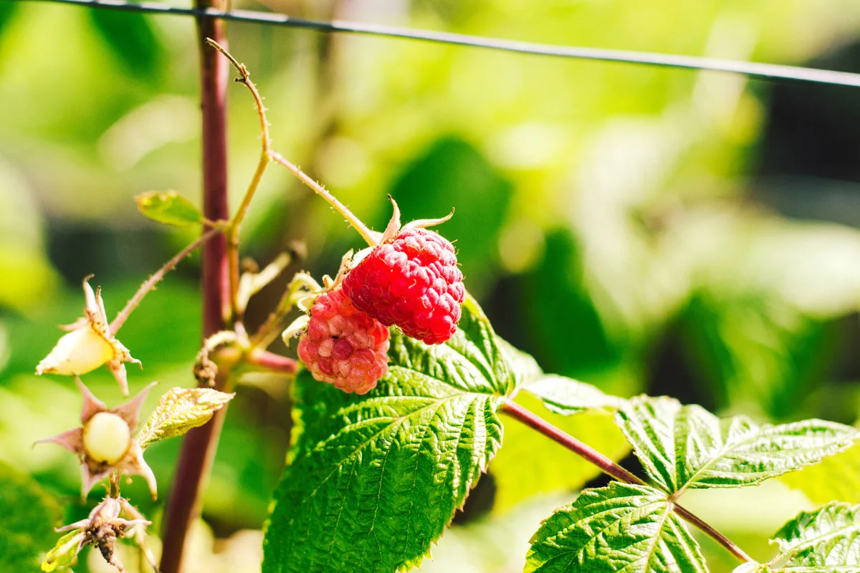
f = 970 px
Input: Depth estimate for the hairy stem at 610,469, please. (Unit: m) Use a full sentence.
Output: Along the camera's viewing axis, the hairy stem at 610,469 is 0.180 meters out.
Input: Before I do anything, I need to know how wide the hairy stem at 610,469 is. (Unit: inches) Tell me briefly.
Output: In reality, the hairy stem at 610,469 is 0.1 inches wide.
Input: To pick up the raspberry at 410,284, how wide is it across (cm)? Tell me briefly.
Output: The raspberry at 410,284 measures 1.9 centimeters across.
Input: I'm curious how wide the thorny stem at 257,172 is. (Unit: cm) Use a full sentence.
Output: The real width of the thorny stem at 257,172 is roughly 0.2 centimeters.
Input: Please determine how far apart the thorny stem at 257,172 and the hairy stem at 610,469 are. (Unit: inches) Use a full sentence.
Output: The direct distance between the thorny stem at 257,172 and the hairy stem at 610,469 works out to 3.3 inches.
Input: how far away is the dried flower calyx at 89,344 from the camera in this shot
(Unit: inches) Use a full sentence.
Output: The camera sees the dried flower calyx at 89,344 at a depth of 6.3 inches.
